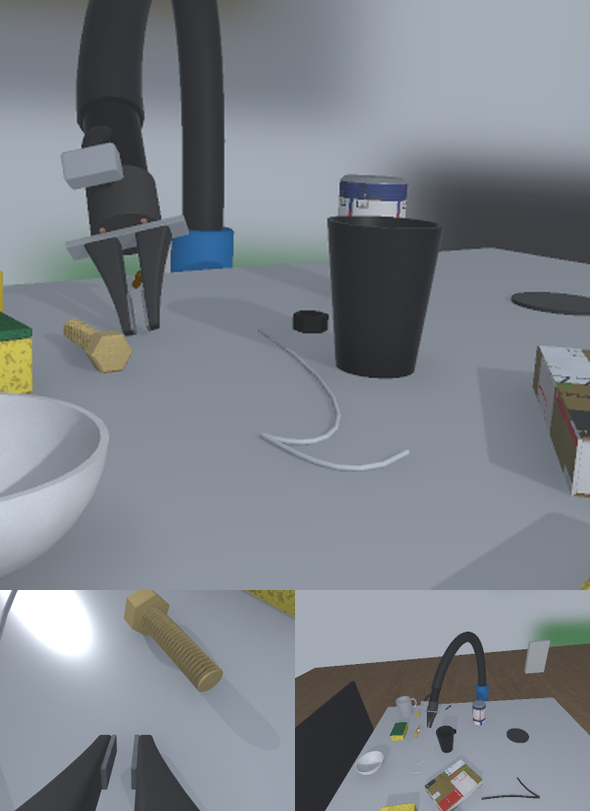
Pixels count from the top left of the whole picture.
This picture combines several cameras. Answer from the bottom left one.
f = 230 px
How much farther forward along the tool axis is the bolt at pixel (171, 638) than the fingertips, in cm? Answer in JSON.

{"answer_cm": 2}

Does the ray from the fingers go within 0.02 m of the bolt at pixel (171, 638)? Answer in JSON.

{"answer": false}

